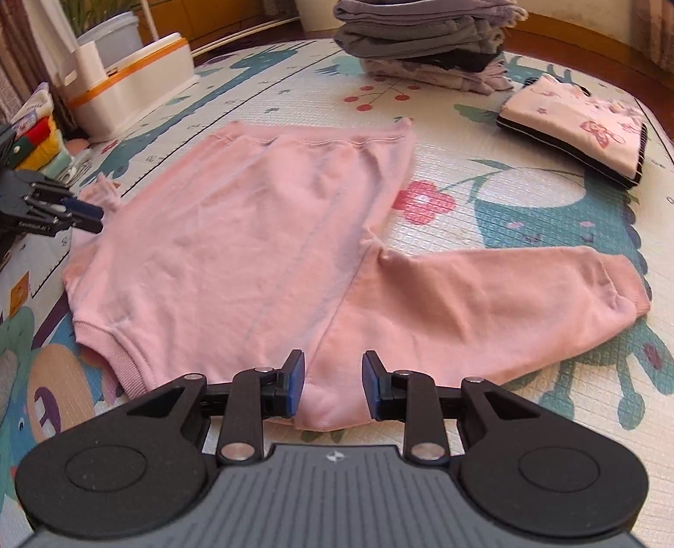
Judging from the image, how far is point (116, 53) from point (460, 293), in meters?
Best guess: 1.247 meters.
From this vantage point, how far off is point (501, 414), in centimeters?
Point (501, 414) sits about 7.0 centimeters away.
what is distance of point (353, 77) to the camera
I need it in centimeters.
Its depth is about 51.7 centimeters.
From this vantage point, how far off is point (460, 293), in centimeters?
I'd estimate 19.0 centimeters.
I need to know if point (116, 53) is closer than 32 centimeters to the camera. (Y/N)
N
